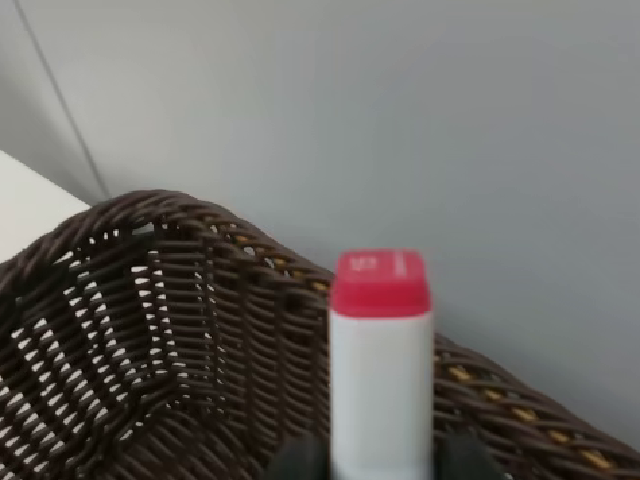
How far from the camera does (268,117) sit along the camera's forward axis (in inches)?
12.18

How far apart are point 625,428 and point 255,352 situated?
5.29 inches

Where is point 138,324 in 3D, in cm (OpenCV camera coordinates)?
(-7.2, 3.4, 32.8)

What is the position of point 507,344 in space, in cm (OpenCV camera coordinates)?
(6.7, 3.7, 28.7)

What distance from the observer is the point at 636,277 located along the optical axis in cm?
22.3

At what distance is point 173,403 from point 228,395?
32 mm

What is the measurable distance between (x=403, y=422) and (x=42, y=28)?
37.5cm

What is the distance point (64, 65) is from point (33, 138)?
115mm

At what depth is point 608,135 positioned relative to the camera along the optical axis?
201mm

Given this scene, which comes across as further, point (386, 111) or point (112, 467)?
point (112, 467)

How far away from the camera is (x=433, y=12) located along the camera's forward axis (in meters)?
0.22

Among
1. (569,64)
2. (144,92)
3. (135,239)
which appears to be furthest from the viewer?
(144,92)

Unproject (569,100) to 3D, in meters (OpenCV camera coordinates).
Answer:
(0.062, -0.035, 0.203)

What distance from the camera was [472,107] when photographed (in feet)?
0.75

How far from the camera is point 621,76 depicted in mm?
189

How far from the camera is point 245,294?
0.29 metres

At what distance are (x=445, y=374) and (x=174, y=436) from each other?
0.490ft

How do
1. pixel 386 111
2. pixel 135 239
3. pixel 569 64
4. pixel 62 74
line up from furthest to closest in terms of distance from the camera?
1. pixel 62 74
2. pixel 135 239
3. pixel 386 111
4. pixel 569 64

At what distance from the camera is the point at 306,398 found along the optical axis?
0.969 ft

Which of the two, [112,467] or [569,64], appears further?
[112,467]

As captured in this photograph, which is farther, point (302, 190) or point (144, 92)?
point (144, 92)

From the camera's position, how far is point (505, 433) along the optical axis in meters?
0.23
